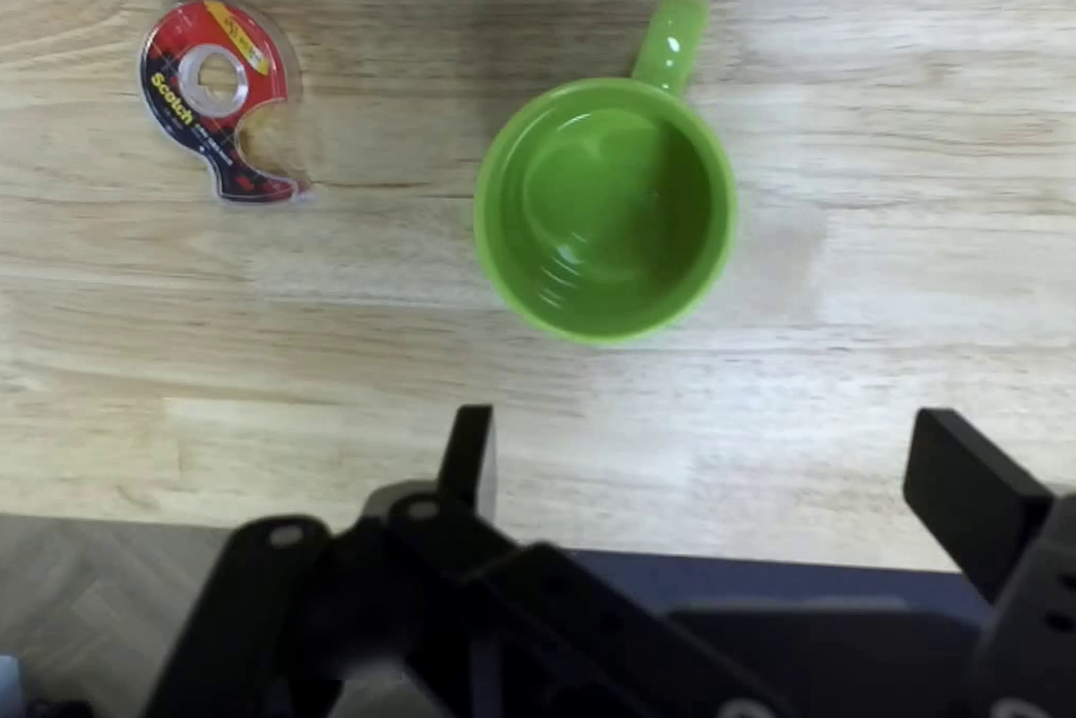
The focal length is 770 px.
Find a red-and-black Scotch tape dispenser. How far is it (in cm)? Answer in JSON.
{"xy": [215, 134], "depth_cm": 33.1}
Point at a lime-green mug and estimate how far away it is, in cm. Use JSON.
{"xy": [606, 214], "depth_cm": 33.0}
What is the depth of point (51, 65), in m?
0.34
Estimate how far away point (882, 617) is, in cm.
9.5
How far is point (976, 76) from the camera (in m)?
0.32
